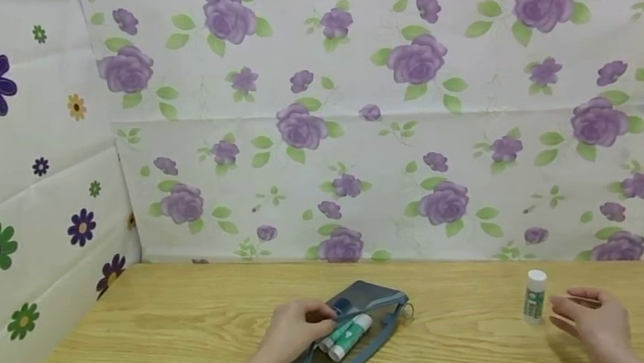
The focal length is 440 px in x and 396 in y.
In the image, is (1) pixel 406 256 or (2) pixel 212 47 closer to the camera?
(2) pixel 212 47

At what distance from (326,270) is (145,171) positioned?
36.4 centimetres

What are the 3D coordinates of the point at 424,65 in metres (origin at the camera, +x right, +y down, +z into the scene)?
(0.156, -0.195, 0.663)

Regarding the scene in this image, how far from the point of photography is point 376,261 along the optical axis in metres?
0.788

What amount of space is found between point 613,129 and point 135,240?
837 mm

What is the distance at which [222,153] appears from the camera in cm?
73.4

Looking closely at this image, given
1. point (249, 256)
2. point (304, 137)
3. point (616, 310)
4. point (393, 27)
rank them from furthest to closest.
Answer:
point (249, 256) > point (304, 137) > point (393, 27) > point (616, 310)

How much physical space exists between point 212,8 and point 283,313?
49.0cm

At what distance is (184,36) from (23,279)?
428 millimetres

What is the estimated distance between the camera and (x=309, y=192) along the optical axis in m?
0.755

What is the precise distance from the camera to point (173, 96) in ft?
2.302

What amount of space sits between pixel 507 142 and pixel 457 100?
110 mm

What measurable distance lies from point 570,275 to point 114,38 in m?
0.821

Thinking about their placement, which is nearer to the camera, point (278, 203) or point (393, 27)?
point (393, 27)

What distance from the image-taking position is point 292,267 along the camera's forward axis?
796 mm

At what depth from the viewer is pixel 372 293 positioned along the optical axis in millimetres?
686

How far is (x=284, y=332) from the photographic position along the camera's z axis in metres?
0.521

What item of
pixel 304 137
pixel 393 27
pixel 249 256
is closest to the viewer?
pixel 393 27

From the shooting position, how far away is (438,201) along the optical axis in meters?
0.744

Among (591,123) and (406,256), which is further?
(406,256)

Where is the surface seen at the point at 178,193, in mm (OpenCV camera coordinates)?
(-250, 23, 775)

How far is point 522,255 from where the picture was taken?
0.751m

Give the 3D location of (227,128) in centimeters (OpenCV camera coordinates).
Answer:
(-15.4, -9.6, 71.7)
